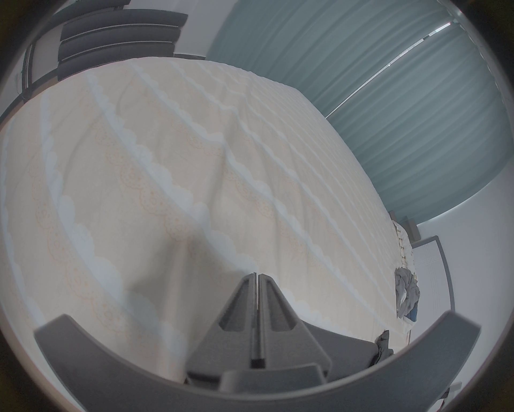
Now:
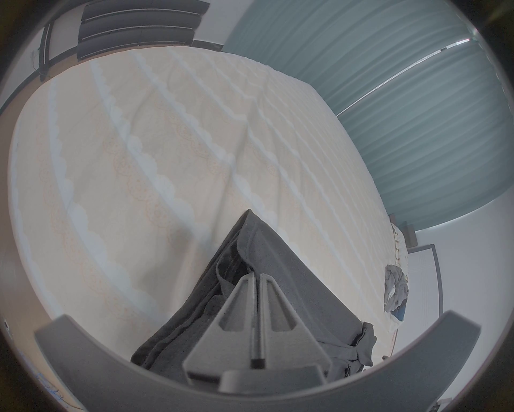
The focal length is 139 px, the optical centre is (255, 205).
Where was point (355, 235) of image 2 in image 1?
[364, 255]
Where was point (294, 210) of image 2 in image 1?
[298, 257]
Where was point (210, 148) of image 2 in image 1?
[170, 195]
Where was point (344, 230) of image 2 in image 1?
[354, 255]
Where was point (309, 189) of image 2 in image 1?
[313, 219]
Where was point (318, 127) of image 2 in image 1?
[312, 134]
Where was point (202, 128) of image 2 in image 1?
[160, 163]
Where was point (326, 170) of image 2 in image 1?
[328, 185]
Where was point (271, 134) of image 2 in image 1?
[259, 154]
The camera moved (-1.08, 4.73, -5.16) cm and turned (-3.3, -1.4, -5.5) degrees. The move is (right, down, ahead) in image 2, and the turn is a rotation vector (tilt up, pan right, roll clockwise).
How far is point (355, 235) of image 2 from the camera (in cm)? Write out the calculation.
Same point in image 1: (364, 255)
Lens distortion: too large to triangulate
Estimated depth ≈ 32.7 cm
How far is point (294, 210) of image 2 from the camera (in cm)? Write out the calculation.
Same point in image 1: (298, 257)
Lens distortion: small
Corrected for the turn = (298, 257) rotated by (3.3, 1.4, 5.5) degrees = (296, 252)
Shift in y = 252 - 210 = 42 px
Pixels from centre = 252 - 205 = 47 px
Depth = (focal length × move down - pixels from centre × move ahead) / shift = (139 × 4.73 - 47 × (-5.16)) / 42 = (657.47 - (-242.52)) / 42 = 899.99 / 42 = 21.4 cm
